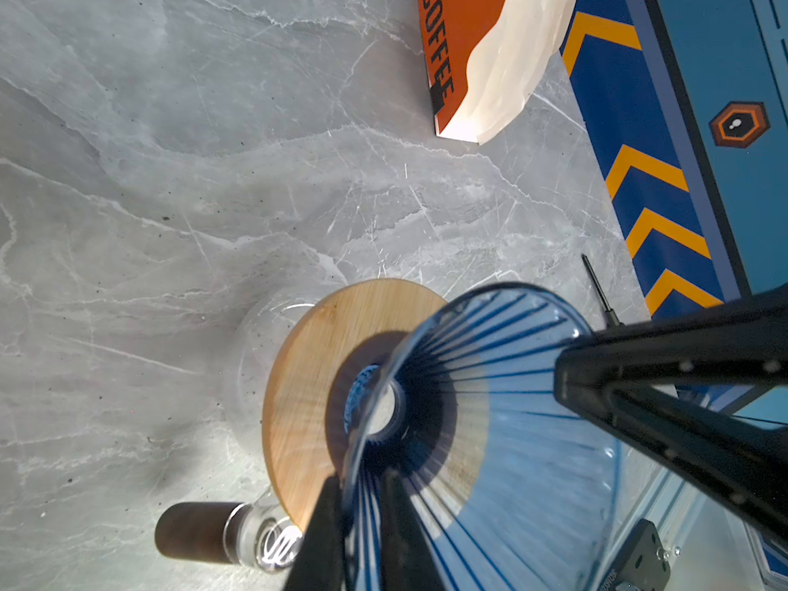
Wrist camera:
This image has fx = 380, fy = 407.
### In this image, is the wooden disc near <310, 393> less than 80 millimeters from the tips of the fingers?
Yes

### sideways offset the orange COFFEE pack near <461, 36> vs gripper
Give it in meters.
right: 0.08

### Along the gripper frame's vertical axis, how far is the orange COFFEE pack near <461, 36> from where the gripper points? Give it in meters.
up: 0.11

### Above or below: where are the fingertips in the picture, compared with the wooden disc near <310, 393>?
Below

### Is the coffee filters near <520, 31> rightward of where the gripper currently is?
Yes

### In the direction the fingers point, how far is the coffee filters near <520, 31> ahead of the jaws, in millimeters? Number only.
252

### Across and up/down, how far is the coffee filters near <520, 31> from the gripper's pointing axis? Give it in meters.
right: 0.12 and up: 0.11

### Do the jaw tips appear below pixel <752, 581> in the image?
No

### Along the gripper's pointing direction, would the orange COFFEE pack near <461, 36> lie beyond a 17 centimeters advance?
Yes

